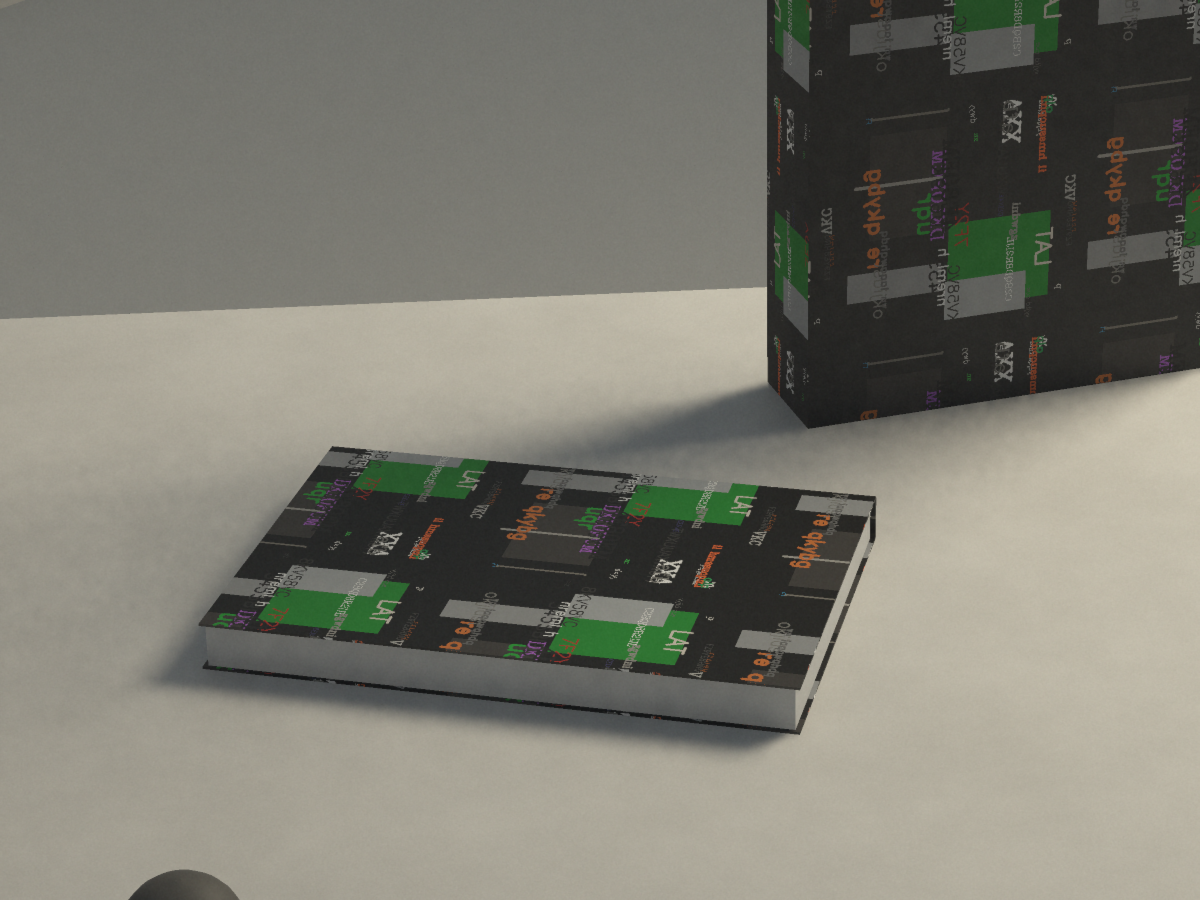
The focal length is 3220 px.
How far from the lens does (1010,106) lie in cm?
138.9

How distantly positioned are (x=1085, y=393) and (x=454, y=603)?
0.355 meters

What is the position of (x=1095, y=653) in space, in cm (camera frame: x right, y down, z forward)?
(19.1, 7.8, 124.1)

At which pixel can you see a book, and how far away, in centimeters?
(550, 588), 125.7 centimeters

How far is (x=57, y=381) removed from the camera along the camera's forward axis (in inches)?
58.75

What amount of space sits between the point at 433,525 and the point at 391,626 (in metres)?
0.085

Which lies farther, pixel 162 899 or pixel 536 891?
pixel 536 891

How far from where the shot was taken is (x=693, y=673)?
1.194m

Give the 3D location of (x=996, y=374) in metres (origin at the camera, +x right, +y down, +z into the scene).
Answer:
(0.178, -0.034, 1.444)

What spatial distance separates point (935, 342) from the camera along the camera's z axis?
1427 mm

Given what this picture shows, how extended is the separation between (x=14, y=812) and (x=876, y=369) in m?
0.458

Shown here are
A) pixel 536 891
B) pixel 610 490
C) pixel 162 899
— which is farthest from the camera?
pixel 610 490

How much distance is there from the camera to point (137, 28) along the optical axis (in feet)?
16.148

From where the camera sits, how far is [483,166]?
4353 mm

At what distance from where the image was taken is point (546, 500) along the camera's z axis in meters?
1.325

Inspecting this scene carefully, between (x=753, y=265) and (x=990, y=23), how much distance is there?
2649mm

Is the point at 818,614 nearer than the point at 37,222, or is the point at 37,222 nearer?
the point at 818,614

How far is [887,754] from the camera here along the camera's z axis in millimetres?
1177
